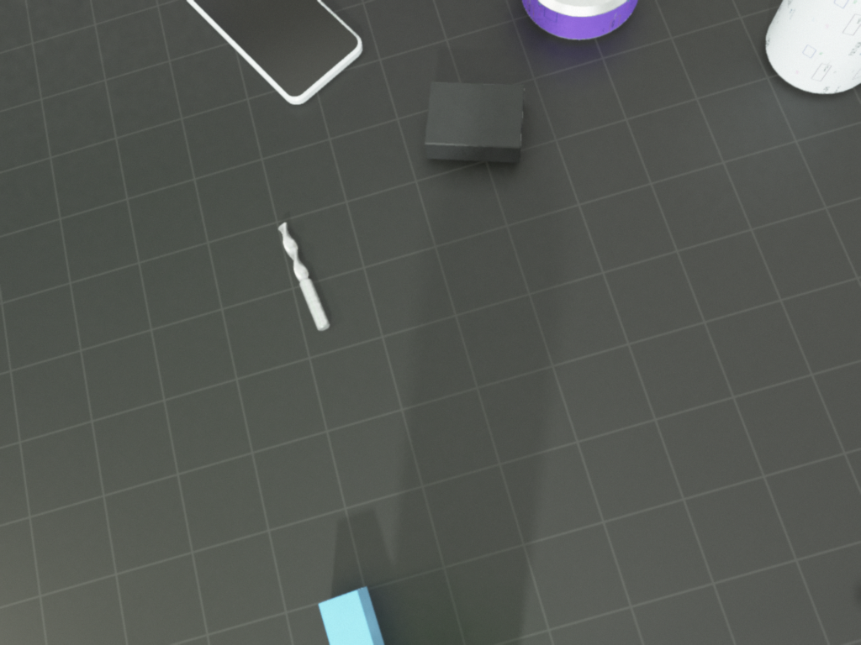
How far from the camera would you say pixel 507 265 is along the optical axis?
0.531 metres

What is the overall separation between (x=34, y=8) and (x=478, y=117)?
0.368 metres

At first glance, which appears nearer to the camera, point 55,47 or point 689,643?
point 689,643

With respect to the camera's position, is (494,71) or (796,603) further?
(494,71)

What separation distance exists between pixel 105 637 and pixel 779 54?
22.75 inches

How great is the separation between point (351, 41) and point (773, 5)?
30.2cm

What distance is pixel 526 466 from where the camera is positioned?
497 mm

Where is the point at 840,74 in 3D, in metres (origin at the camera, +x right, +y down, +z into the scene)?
(0.266, -0.161, 0.514)

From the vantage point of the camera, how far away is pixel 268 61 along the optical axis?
578 millimetres

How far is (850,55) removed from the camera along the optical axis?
0.494 meters

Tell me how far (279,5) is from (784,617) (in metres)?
0.534

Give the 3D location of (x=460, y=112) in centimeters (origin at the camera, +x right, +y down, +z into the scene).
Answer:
(2.0, -14.2, 53.7)

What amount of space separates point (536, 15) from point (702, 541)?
37.0 cm

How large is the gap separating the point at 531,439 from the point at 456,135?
208 millimetres

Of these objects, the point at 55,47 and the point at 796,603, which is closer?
the point at 796,603

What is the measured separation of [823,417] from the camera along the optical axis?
48.8cm

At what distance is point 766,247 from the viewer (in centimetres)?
51.8

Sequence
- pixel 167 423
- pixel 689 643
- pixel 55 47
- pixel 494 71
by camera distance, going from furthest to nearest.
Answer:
pixel 55 47
pixel 494 71
pixel 167 423
pixel 689 643

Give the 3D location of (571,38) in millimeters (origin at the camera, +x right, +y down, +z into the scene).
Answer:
(100, -202, 564)

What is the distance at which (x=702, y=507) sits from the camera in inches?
18.93

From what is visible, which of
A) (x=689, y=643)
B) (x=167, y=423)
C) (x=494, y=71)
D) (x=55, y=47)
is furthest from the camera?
(x=55, y=47)

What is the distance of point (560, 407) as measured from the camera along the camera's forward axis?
0.504 m

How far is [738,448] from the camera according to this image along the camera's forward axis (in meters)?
0.488
